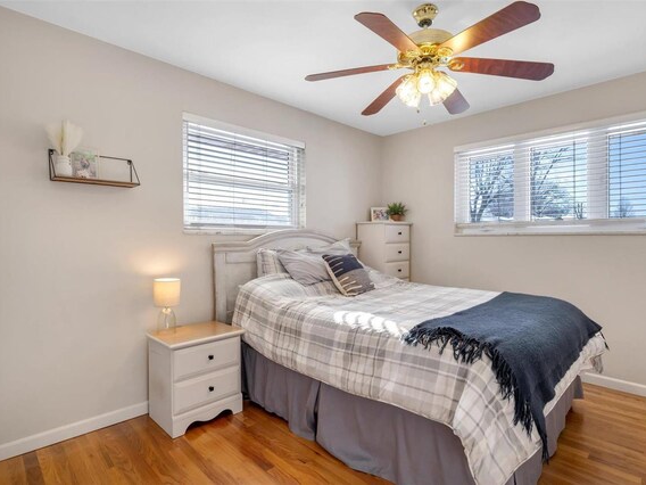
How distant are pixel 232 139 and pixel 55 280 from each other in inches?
66.8

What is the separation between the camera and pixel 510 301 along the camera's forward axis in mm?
2459

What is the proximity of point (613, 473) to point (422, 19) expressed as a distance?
8.72 feet

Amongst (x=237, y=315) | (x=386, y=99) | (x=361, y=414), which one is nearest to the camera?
(x=361, y=414)

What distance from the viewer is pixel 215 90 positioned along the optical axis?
3025mm

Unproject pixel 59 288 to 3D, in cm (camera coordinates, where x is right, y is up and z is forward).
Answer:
(-163, -29, 228)

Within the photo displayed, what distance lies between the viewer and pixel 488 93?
320 centimetres

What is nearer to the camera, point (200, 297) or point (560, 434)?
point (560, 434)

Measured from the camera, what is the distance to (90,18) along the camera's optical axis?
221 centimetres

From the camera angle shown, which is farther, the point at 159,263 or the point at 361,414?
the point at 159,263

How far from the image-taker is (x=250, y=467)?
196cm

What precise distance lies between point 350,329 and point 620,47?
2.66 metres

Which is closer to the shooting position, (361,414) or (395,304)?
(361,414)

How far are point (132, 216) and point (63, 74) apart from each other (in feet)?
3.13

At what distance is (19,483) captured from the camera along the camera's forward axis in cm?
187

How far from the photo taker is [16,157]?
2.14 m

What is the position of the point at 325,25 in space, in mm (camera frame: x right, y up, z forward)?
(20, 1333, 2216)

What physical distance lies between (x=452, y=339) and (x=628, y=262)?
2279 mm

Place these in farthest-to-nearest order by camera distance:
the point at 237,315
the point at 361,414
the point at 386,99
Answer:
the point at 237,315 → the point at 386,99 → the point at 361,414

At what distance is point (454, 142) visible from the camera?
3918 mm

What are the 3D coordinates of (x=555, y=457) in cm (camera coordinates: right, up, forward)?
(133, -122, 201)

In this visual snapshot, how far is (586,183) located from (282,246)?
2.78m

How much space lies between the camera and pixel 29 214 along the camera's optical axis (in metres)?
2.18
